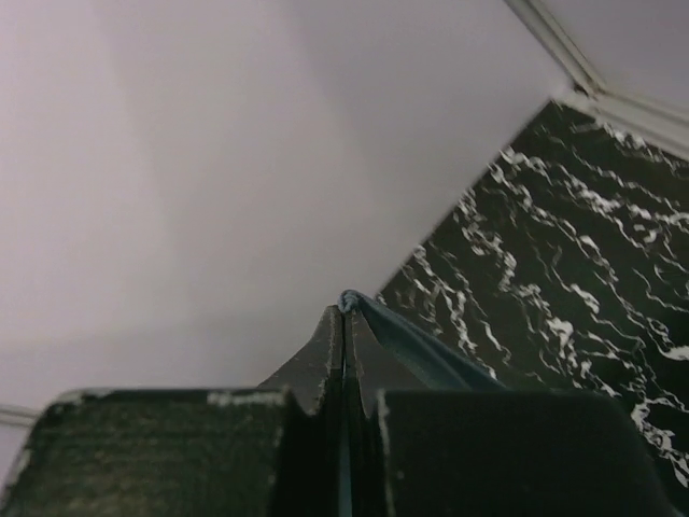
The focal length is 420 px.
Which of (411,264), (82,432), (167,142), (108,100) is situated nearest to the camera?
(82,432)

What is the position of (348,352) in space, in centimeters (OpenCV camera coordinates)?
(0.0, 2.2, 10.2)

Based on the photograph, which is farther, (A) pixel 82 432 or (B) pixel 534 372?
(B) pixel 534 372

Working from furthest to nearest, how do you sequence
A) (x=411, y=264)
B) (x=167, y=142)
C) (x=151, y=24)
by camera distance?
(x=411, y=264) > (x=167, y=142) > (x=151, y=24)

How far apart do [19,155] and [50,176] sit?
0.145ft

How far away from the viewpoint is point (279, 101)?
0.656m

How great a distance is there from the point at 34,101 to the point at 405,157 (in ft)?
1.877

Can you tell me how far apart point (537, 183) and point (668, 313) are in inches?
11.83

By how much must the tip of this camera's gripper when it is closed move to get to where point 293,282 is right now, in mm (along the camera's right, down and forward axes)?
(-113, 21, 726)

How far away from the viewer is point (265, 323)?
92.2 cm

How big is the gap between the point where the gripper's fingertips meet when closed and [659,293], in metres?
0.512

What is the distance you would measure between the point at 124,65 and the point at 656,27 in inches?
25.92

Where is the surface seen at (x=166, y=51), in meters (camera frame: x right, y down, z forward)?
(-0.254, -0.295, 0.581)

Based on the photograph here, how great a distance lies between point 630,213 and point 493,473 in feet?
2.144

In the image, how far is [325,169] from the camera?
74.2 cm

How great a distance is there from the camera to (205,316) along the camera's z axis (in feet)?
2.854

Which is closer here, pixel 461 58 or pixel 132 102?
pixel 132 102

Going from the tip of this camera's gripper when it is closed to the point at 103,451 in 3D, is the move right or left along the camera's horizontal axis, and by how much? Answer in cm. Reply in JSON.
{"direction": "left", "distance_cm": 1.7}

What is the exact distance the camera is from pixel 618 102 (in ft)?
2.116

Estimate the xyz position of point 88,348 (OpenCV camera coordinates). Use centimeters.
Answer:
(-52.6, 17.3, 84.5)

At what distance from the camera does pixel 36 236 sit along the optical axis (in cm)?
68.5

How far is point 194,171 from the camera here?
0.688m

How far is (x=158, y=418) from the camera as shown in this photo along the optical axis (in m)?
0.033

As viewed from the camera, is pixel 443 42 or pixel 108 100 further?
pixel 443 42

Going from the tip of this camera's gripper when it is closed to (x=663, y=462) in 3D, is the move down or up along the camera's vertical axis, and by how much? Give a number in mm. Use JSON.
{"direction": "down", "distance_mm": 189}

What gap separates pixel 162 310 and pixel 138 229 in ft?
0.616

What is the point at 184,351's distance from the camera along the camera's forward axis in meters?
0.914
